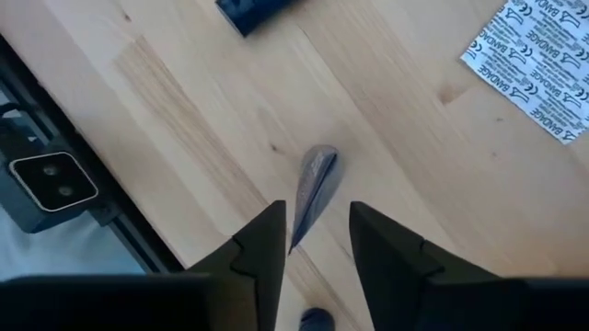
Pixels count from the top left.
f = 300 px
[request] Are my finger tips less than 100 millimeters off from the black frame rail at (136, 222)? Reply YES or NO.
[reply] NO
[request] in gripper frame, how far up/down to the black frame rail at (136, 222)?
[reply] down 75 millimeters
